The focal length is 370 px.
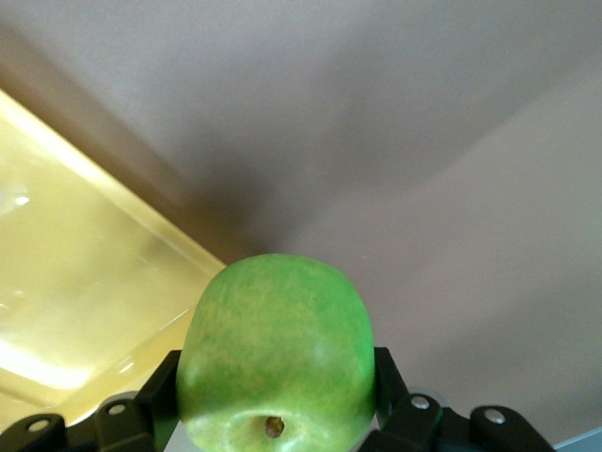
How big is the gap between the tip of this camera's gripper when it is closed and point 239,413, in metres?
0.05

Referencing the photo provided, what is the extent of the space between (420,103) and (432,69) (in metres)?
0.02

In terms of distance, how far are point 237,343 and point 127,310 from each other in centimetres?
25.0

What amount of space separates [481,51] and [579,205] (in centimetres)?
16.0

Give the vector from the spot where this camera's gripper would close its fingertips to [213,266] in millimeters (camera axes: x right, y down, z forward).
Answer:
(-52, -32, 94)

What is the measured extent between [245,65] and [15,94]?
139mm

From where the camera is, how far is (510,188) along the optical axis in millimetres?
276

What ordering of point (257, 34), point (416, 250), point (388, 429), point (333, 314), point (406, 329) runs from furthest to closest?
point (406, 329) > point (416, 250) > point (257, 34) > point (333, 314) > point (388, 429)

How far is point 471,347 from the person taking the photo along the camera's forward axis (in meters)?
0.38

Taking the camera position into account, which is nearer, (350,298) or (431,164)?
(350,298)

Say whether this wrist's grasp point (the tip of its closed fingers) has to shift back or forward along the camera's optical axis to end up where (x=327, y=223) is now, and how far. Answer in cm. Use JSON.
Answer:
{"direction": "forward", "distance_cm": 12.0}

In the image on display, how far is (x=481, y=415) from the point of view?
0.331 feet

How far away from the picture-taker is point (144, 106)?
22.4cm

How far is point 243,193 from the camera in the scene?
263 millimetres

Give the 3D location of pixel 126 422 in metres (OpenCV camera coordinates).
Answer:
(-0.050, 0.055, 0.102)

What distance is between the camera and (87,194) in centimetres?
25.2

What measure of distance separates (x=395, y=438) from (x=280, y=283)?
60mm

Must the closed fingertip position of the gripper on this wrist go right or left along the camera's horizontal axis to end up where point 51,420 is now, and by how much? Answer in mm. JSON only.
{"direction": "left", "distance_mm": 60}

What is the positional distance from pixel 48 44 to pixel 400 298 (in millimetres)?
315

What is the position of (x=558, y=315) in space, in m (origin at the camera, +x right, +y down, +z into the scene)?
(0.258, 0.089, 0.364)

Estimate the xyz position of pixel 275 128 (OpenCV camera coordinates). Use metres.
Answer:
(-0.018, -0.065, 0.239)

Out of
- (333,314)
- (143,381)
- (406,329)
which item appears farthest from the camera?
(406,329)

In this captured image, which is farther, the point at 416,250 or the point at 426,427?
the point at 416,250

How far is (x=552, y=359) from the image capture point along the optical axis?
1.333 feet

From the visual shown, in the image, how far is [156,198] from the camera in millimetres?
261

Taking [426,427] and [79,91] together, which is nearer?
[426,427]

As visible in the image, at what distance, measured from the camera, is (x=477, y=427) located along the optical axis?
0.322 feet
